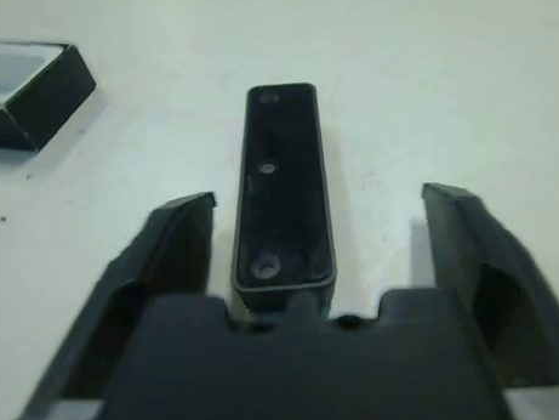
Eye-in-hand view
* **the spot at pixel (115, 33) or the spot at pixel (130, 196) nearer camera:** The spot at pixel (130, 196).
* **camera range to the spot at pixel (183, 165):** 15.0 cm.
* **est. distance the spot at pixel (130, 196) to the spot at pixel (115, 33):** 14.2 cm.
* **the spot at pixel (21, 278) to the spot at pixel (377, 245) dist:** 11.7 cm.
* **closer: the spot at pixel (336, 18) or the spot at pixel (273, 168):** The spot at pixel (273, 168).
* **the spot at pixel (273, 168) to the spot at pixel (336, 18) straight line:** 14.5 cm.
* **lens-to-spot at pixel (21, 278) distance:** 12.5 cm.
* **the spot at pixel (377, 245) range from camera:** 11.6 cm.
